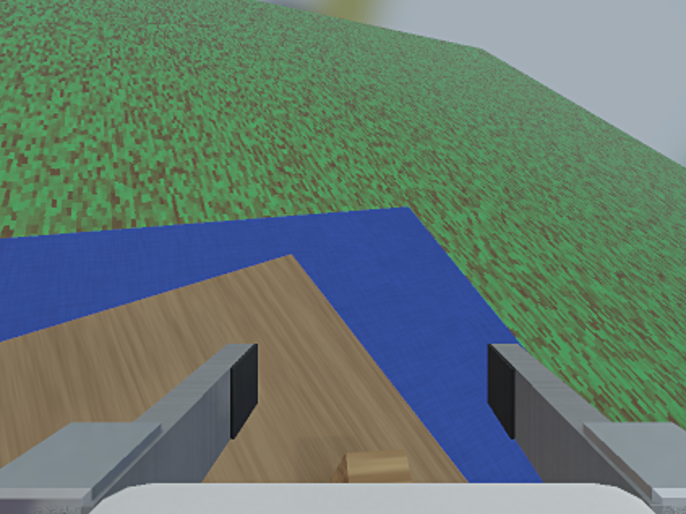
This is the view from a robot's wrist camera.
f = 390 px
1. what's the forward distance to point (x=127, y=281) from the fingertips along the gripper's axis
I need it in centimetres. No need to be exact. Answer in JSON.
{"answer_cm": 17}
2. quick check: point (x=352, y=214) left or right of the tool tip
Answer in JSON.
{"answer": "left"}
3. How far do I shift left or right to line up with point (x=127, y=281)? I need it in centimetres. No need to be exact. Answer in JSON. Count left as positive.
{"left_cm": 20}
